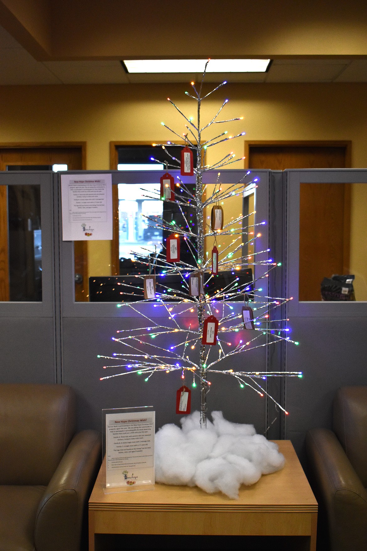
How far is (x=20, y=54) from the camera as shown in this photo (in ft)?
10.5

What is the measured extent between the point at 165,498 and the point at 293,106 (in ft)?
11.0

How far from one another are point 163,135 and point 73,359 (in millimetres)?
2477

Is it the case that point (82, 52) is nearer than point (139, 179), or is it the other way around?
point (139, 179)

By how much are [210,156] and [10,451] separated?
110 inches

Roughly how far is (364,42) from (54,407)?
304cm

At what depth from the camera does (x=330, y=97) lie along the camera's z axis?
3.81 meters

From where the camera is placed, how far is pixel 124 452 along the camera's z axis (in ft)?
5.04

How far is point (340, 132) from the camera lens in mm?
3812

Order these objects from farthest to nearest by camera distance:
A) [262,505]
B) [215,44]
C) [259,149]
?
[259,149]
[215,44]
[262,505]

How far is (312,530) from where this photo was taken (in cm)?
142

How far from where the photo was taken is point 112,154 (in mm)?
3824

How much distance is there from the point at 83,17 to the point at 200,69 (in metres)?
0.95

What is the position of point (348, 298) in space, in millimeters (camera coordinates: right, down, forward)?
(721, 99, 1948)

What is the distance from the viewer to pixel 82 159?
3.88m

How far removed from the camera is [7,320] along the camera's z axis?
76.6 inches

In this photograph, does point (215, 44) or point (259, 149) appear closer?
point (215, 44)

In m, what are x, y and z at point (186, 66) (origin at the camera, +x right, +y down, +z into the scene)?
(0.02, -1.61, 3.44)

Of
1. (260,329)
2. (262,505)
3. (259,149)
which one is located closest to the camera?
(262,505)

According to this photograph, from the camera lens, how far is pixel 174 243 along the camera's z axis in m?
1.59

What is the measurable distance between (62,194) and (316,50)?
221 cm

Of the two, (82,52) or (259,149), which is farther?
(259,149)

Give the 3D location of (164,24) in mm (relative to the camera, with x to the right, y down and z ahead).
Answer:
(-132, -1715, 3049)
